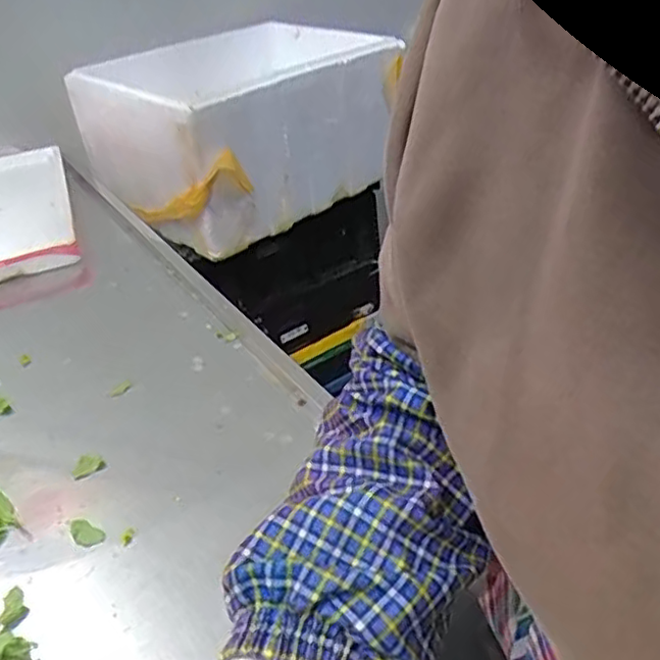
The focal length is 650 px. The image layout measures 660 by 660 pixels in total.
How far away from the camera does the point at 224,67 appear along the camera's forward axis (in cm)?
150.2

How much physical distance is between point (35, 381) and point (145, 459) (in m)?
0.210

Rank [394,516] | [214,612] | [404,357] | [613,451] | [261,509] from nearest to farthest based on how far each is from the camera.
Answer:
[613,451] < [394,516] < [404,357] < [214,612] < [261,509]

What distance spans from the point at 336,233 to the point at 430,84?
1434 millimetres

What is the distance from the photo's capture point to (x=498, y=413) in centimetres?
23.2

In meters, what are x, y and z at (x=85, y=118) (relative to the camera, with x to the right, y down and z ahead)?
(-0.477, -0.411, 1.265)

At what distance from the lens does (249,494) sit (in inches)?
22.21

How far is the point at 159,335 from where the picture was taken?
0.780 metres

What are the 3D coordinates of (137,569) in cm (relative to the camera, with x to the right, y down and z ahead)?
(-14.9, 18.5, 50.1)

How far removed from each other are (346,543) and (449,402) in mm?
90

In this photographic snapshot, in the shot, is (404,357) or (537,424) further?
(404,357)

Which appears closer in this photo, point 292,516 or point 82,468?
point 292,516

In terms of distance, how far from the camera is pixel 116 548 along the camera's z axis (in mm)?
516

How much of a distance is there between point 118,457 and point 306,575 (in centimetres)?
37.4

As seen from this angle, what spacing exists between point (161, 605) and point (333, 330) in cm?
128.8

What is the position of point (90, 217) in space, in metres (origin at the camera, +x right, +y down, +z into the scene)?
(-0.457, -0.214, 1.238)

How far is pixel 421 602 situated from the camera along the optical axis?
286mm

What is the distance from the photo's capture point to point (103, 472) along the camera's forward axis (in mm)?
594

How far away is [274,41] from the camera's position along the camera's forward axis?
157.5 cm

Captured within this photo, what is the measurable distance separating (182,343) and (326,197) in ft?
2.494

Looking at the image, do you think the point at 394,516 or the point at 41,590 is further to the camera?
the point at 41,590

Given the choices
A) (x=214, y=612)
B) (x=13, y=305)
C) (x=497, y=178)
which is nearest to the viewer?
(x=497, y=178)

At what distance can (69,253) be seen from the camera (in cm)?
97.9
